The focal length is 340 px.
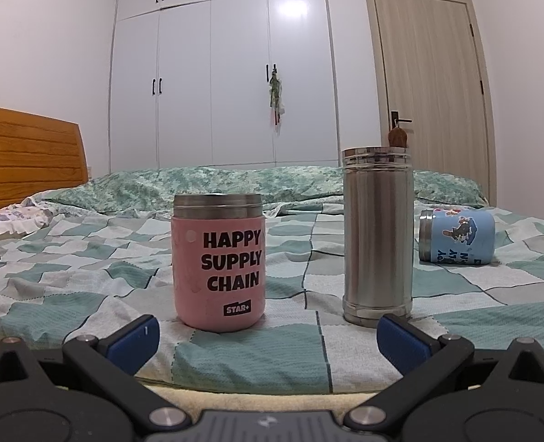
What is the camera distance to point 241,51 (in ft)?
7.425

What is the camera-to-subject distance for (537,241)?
1.551 ft

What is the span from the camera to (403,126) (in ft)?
7.272

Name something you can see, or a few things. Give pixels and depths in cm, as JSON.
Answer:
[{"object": "bed", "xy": [252, 362], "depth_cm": 21.0}]

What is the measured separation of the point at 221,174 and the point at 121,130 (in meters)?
1.534

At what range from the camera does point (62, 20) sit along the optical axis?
1.678m

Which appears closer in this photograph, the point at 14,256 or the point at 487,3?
the point at 14,256

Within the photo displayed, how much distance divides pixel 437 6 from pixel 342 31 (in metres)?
0.858

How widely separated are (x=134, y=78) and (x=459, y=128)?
2.473 meters

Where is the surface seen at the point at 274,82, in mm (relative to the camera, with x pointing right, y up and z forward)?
(17, 961, 2246)

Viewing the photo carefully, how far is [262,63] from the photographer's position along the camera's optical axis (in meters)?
2.260

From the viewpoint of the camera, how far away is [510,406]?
0.051 meters

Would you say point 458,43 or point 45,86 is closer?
point 45,86

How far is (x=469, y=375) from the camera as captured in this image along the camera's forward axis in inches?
3.08

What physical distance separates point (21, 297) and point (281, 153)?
210.4 centimetres

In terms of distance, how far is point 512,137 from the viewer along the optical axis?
194.3 cm

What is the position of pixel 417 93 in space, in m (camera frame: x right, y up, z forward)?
(1.040, 0.916, 2.180)

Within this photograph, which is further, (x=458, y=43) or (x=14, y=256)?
(x=458, y=43)
